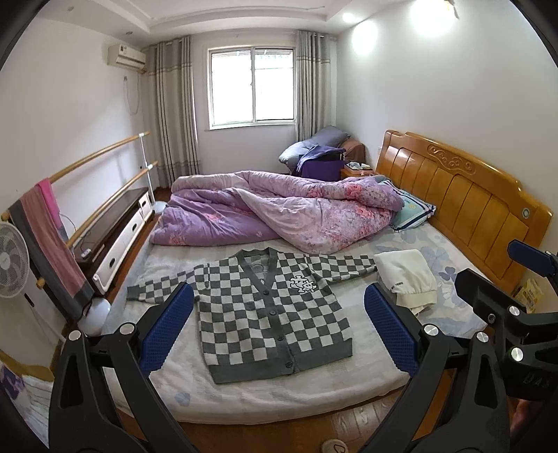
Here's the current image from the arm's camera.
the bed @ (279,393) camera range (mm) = 495
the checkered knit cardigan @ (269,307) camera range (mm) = 777
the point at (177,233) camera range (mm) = 1092
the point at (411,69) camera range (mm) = 1201
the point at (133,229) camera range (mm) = 1793
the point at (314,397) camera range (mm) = 478
